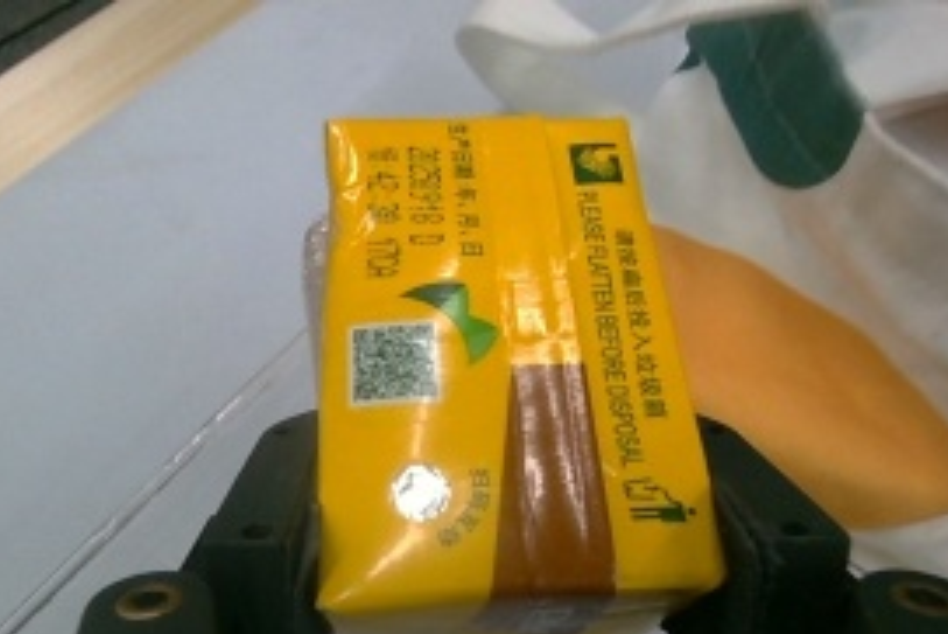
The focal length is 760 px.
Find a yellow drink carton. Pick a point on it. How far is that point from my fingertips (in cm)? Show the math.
Where the fingertips would meet: at (484, 471), depth ≈ 11.4 cm
Yellow drink carton: at (519, 537), depth ≈ 7.5 cm
Ahead = object depth - fingertip depth = 7.5 - 11.4 = -3.9 cm
Right of the fingertips ≈ 0.0 cm
Down from the fingertips ≈ 0.4 cm
Total distance = sqrt(ahead^2 + right^2 + down^2) = sqrt((-3.9)^2 + 0.0^2 + 0.4^2) = 3.9 cm
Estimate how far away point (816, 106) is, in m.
0.185
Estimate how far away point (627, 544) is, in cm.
7.5
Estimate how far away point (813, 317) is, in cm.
22.1
